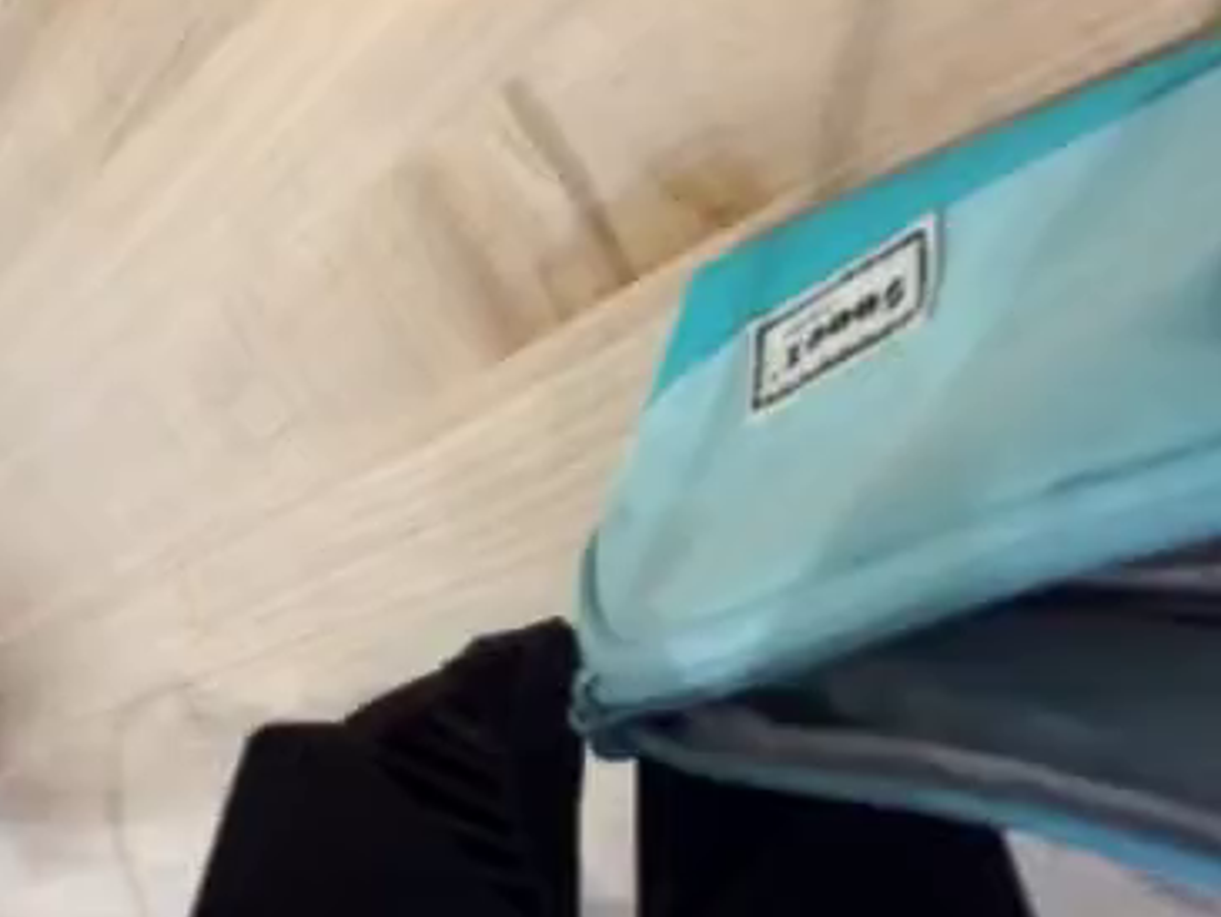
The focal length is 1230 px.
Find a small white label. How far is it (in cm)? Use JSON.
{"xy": [827, 326], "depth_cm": 20.2}
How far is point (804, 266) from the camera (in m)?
0.214
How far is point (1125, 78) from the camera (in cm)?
19.8
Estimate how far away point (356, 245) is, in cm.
27.7
